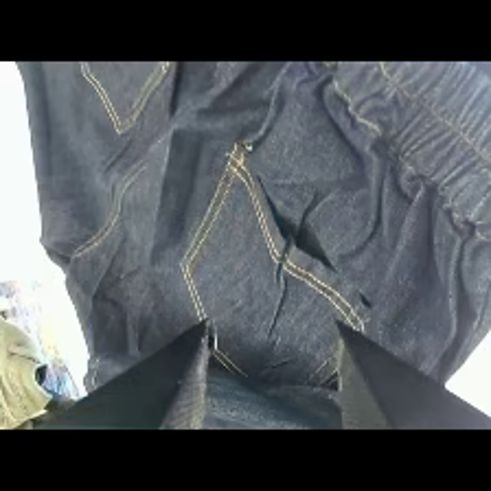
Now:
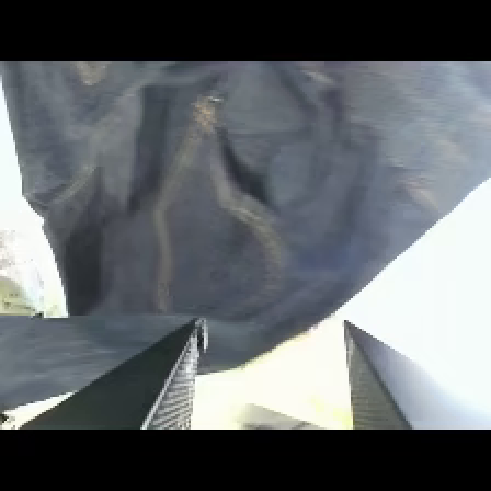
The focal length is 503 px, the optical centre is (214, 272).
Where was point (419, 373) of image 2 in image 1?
on the gripper
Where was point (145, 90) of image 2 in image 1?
[183, 141]
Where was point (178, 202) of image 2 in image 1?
[209, 256]
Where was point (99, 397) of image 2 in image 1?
on the gripper
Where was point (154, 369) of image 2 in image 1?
on the gripper
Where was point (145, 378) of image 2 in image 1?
on the gripper
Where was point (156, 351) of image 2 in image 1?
on the gripper
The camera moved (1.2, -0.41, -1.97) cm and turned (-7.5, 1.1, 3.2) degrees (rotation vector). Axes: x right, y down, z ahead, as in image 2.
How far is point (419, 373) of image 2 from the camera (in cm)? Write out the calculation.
In image 1: it moves with the camera, so can't triangulate
Estimated depth ≈ 12.3 cm
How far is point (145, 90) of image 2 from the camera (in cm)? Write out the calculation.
In image 1: (183, 141)
Lens distortion: small
Without the rotation = (183, 141) rotated by (7.5, -1.1, -3.2) degrees = (162, 70)
Disparity in y = 70 − 90 = -20 px
Pixels from centre = 70 − 272 = -202 px
Depth = (focal length × move down − pixels from centre × move ahead) ÷ disparity = (503 × (-0.41) − (-202) × (-1.97)) ÷ (-20) = (-206.23 − 397.94) ÷ (-20) = -604.17 ÷ (-20) = 30.2 cm
